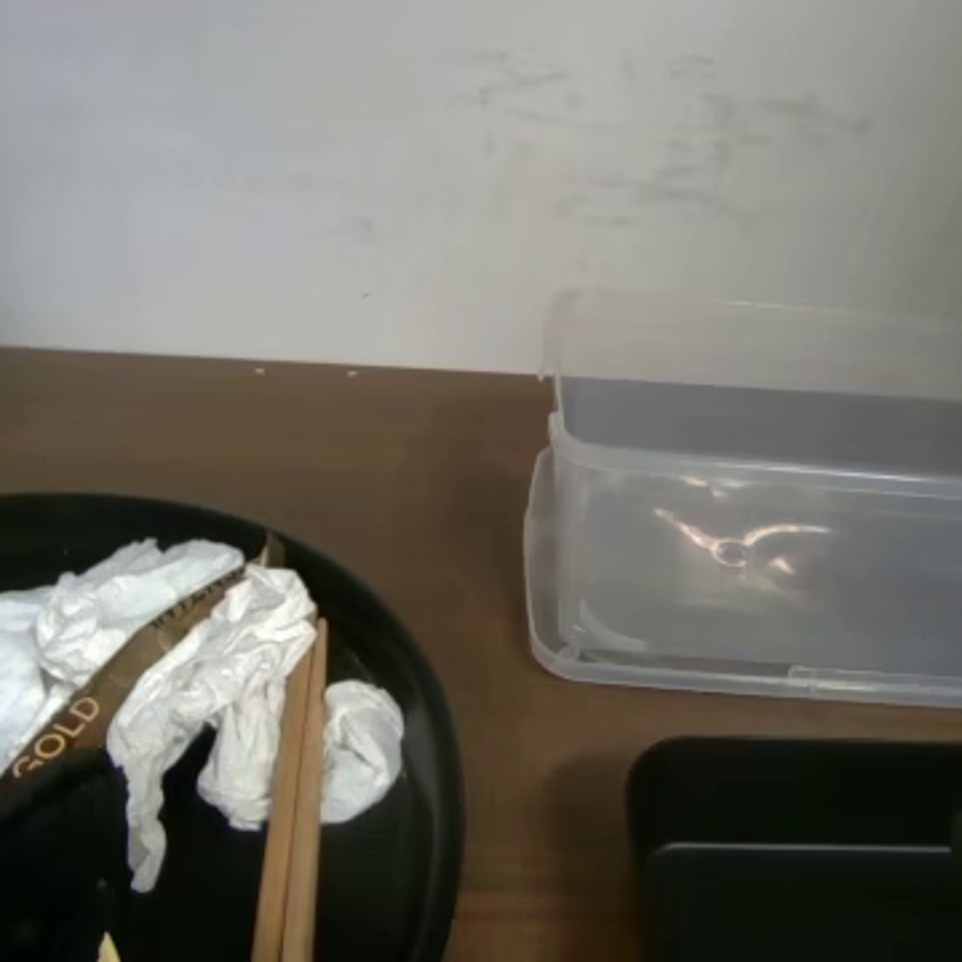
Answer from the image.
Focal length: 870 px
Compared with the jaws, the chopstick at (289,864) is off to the left.
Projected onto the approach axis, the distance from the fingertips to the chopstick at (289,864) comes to 108 millimeters.
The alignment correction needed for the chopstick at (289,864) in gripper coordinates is 71 millimeters to the left and 134 millimeters down.
